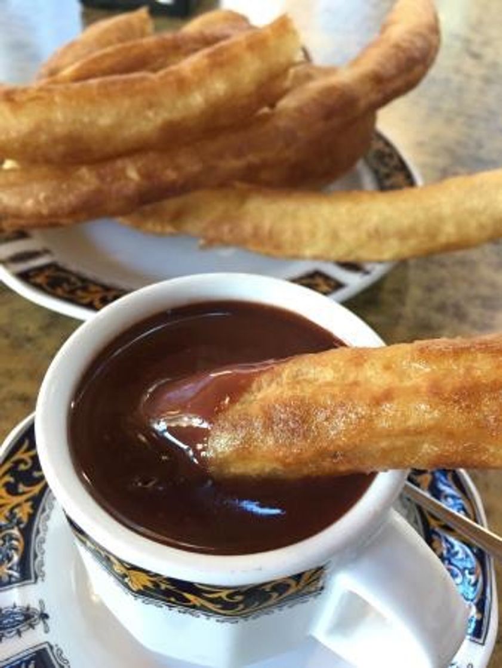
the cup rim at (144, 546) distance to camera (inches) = 10
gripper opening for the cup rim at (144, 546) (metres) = 0.07
